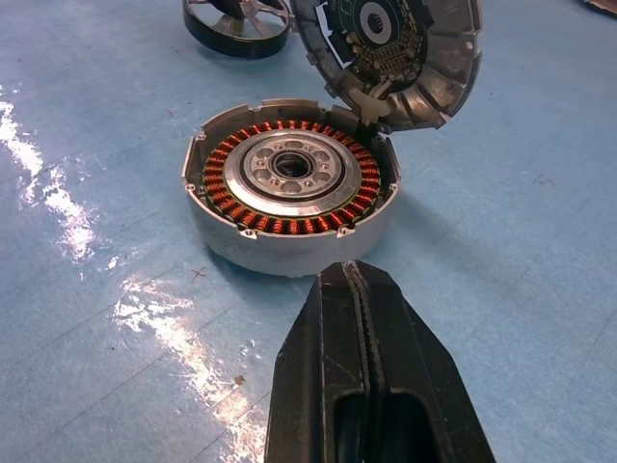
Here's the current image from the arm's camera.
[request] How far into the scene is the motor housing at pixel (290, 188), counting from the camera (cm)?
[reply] About 17.2 centimetres from the camera.
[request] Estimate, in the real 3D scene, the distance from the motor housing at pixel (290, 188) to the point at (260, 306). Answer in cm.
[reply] Around 5.4 centimetres, point to point.
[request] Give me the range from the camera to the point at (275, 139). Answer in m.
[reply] The point at (275, 139) sits about 0.190 metres away.
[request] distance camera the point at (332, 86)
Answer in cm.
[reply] 19.5 centimetres, roughly.
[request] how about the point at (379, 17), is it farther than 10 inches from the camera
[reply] no
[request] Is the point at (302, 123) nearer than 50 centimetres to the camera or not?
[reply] yes
